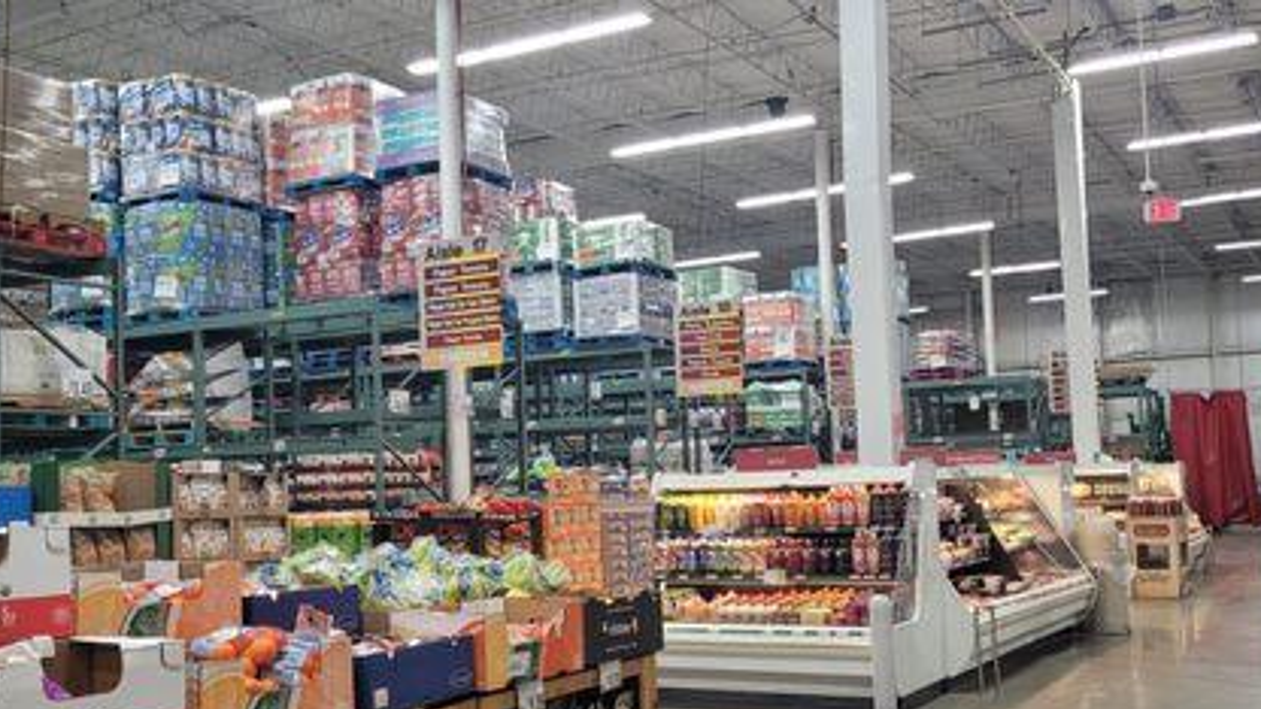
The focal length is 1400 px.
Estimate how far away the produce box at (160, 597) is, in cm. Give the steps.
Endpoints: (76, 615), (244, 595)
Real size ~ 41.2 cm
Size in pixels = sqrt((244 - 76)**2 + (615 - 595)**2) = 169 px
Distance from the camera = focal length * real size / size in pixels = 1400 * 41.2 / 169 = 341.3 cm
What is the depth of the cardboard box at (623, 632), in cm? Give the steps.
Endpoints: (583, 628), (663, 628)
Real size ~ 24.0 cm
Size in pixels = 663 - 583 = 80 px
Distance from the camera = focal length * real size / size in pixels = 1400 * 24.0 / 80 = 420.0 cm
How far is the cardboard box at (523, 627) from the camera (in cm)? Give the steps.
Endpoints: (466, 630), (585, 630)
Real size ~ 33.4 cm
Size in pixels = 585 - 466 = 119 px
Distance from the camera = focal length * real size / size in pixels = 1400 * 33.4 / 119 = 392.9 cm
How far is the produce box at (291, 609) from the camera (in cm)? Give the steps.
Endpoints: (242, 609), (362, 609)
Real size ~ 32.1 cm
Size in pixels = 362 - 242 = 120 px
Distance from the camera = focal length * real size / size in pixels = 1400 * 32.1 / 120 = 374.5 cm
